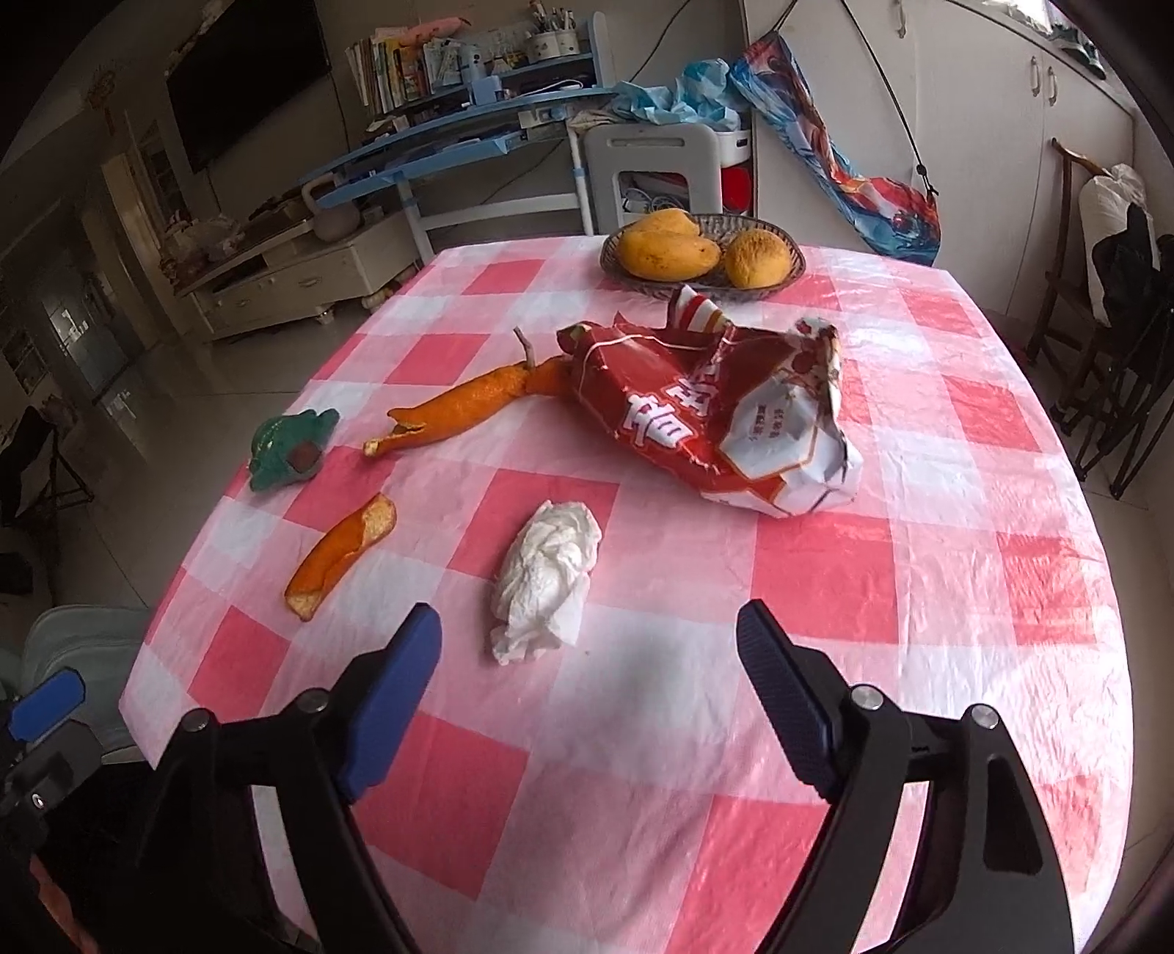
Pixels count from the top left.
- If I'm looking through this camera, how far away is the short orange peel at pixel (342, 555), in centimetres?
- About 16.6 cm from the camera.
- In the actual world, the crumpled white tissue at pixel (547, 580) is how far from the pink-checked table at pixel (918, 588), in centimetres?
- roughly 13.3 cm
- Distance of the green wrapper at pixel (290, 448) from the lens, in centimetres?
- I'd estimate 20.1 cm.
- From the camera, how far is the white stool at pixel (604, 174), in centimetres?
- About 92.5 cm from the camera.
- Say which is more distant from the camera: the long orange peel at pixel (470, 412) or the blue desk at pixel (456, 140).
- the blue desk
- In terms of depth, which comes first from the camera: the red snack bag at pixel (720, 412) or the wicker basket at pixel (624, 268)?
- The closer one is the red snack bag.
